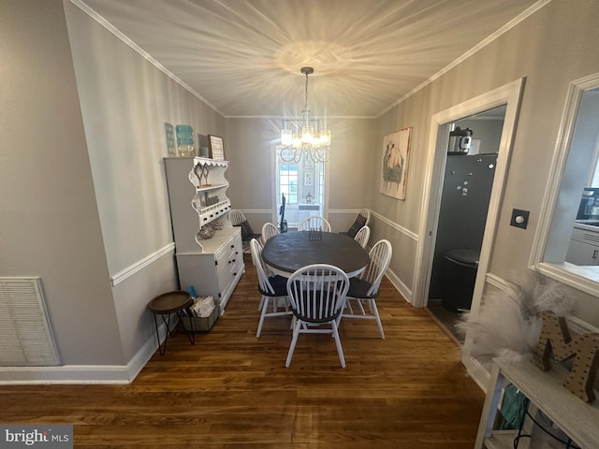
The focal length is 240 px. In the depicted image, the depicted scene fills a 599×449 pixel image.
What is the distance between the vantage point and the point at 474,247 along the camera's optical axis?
277 centimetres

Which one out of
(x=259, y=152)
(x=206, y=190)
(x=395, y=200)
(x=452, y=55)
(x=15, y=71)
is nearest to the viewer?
(x=15, y=71)

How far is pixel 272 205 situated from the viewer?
472 centimetres

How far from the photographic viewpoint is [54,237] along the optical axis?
1530 millimetres

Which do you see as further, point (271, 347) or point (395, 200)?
point (395, 200)

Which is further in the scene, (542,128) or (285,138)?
(285,138)

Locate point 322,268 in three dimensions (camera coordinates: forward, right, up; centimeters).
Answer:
(176, 17, -33)

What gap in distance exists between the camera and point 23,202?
1.48m

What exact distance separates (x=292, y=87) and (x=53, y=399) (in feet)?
11.4

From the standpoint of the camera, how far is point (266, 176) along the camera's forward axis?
459 centimetres

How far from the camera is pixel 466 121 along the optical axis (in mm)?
3699

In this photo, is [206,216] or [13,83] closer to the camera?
[13,83]

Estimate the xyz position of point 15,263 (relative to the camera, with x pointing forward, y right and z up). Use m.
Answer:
(1.56, -1.87, -0.26)

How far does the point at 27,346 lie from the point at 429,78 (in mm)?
4145

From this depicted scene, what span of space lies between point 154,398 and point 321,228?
2.62 m

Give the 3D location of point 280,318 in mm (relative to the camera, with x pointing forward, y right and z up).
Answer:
(2594, -210, -1031)

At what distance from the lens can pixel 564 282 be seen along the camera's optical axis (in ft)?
4.02

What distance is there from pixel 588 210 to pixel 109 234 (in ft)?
16.6

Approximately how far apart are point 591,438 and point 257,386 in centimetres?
168

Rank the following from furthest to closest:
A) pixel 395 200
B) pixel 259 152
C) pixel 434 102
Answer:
pixel 259 152 → pixel 395 200 → pixel 434 102

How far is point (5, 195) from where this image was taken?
1.46 m

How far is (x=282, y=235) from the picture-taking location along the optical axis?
116 inches

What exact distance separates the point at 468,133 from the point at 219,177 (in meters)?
3.16
